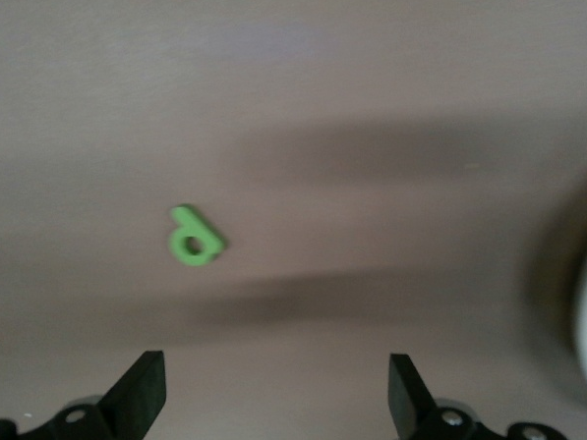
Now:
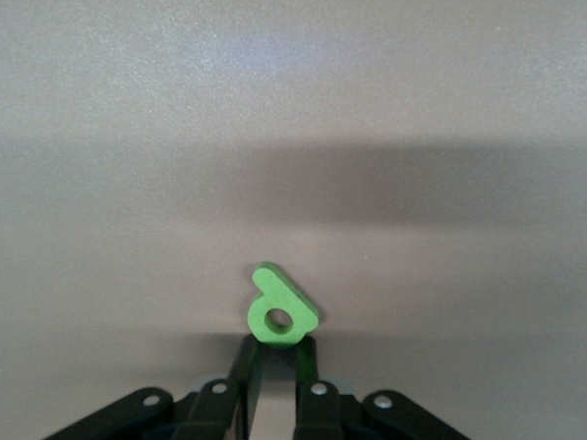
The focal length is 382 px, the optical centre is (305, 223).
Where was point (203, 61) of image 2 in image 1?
[108, 50]
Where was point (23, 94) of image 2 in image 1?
out of view
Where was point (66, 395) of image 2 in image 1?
[49, 313]
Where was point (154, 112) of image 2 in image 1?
[80, 91]
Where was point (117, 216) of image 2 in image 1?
[65, 171]
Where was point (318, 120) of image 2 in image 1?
[197, 86]
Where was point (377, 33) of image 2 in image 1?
[228, 18]
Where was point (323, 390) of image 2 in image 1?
on the gripper
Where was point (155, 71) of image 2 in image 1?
[76, 60]
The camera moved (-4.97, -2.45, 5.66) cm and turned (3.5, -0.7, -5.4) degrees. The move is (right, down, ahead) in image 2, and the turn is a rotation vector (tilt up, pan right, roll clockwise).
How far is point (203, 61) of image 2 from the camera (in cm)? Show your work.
In image 1: (108, 50)
Lens distortion: small
Without the rotation = (108, 50) rotated by (-3.5, 0.7, 5.4) degrees = (134, 61)
Disparity in x = 134 - 203 = -69 px
Pixels from centre = 134 - 305 = -171 px
Depth = (focal length * move right - pixels from centre * move ahead) / disparity = (382 * (-4.97) - (-171) * 5.66) / (-69) = (-1898.54 - (-967.86)) / (-69) = -930.68 / (-69) = 13.5 cm
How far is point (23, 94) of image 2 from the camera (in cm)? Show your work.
In image 1: out of view, so can't triangulate
Depth by eye: about 13.9 cm
